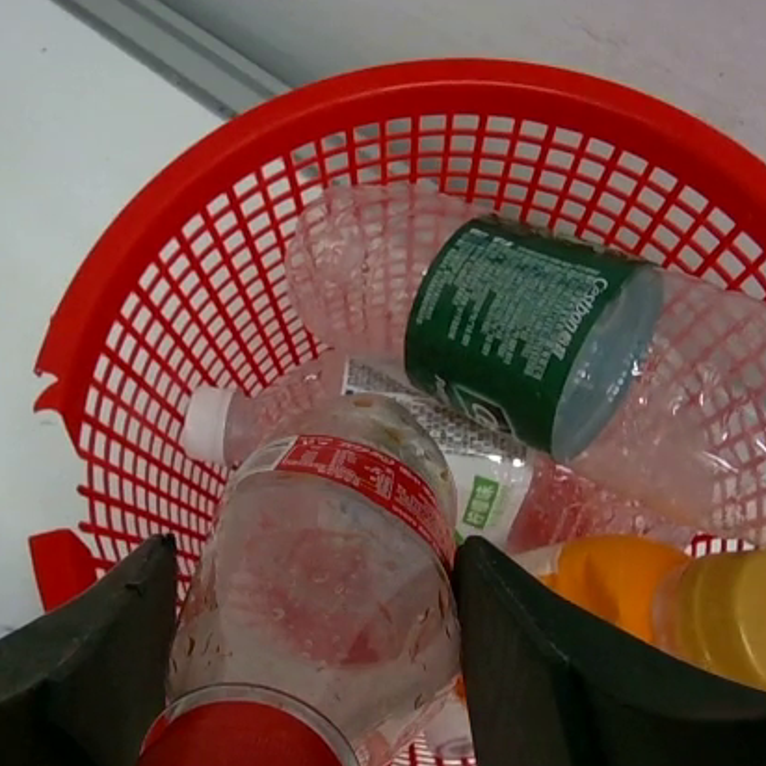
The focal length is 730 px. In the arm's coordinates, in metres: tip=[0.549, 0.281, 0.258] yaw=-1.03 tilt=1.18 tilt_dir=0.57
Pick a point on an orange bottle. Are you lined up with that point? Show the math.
Orange bottle: at (740, 614)
Going straight down, the gripper lands at: (317, 552)
Gap right in the picture ≈ 0.104 m
Gap up in the picture ≈ -0.010 m
Picture right, in the arm's axes = (cos(yaw), sin(yaw)) = (cos(-1.03), sin(-1.03)) = (0.515, -0.857)
Picture up, in the arm's axes = (-sin(yaw), cos(yaw)) = (0.857, 0.515)
Move = gap right × picture right + gap up × picture up = 0.104 × (0.515, -0.857) + (-0.010) × (0.857, 0.515) = (0.045, -0.094) m
New position = tip + move = (0.549, 0.281) + (0.045, -0.094) = (0.594, 0.187) m
Distance to move = √(0.045² + (-0.094)²) = 0.104 m
Lined up (within 0.02 m)? 0.104 ≥ 0.02, so no
